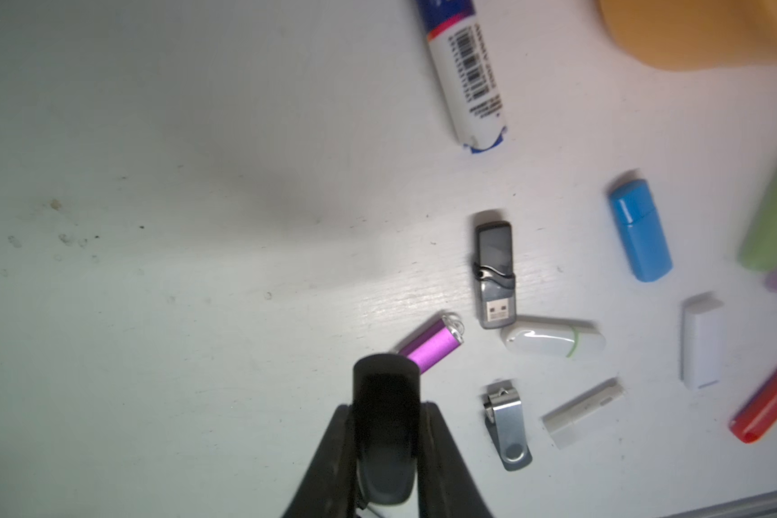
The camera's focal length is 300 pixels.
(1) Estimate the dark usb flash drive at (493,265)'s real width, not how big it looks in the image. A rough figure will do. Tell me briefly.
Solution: Around 19 mm, I'd say.
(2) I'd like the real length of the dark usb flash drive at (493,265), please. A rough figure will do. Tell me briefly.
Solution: Looks like 55 mm.
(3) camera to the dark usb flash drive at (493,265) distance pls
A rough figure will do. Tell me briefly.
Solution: 149 mm or so.
